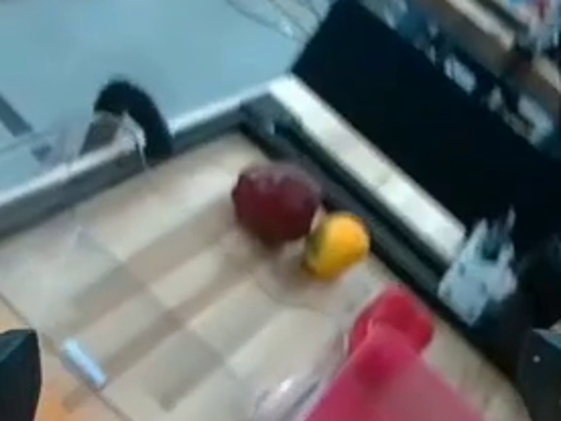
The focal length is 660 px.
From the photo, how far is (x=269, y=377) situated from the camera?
53.7 cm

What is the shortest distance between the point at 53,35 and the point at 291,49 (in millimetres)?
1174

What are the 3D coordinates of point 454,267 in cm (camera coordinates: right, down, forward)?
(19.2, 6.4, 74.7)

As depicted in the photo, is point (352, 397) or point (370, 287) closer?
point (352, 397)

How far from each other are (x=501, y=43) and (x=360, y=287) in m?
1.11

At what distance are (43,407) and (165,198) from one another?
279 millimetres

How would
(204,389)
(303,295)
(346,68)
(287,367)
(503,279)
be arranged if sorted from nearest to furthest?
1. (204,389)
2. (287,367)
3. (303,295)
4. (503,279)
5. (346,68)

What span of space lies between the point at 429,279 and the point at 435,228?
0.12 meters

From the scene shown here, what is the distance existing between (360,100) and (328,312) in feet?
3.88

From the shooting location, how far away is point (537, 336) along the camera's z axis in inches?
4.24

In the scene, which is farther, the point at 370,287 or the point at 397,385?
the point at 370,287

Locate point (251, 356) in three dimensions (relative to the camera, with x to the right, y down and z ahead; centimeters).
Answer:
(-2.5, 12.2, 54.0)

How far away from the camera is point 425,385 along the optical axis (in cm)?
53.5

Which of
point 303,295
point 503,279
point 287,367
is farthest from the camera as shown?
point 503,279

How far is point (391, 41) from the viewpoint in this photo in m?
1.63

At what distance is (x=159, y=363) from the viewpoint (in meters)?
0.49

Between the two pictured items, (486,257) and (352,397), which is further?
(486,257)

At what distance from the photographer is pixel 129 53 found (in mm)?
2356

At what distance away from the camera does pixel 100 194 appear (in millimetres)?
580

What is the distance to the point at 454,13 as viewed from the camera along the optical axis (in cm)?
162.9

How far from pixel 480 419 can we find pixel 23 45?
77.75 inches

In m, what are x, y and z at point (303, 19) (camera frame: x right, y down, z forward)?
(0.107, -0.931, 3.306)

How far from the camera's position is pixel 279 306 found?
1.967 ft
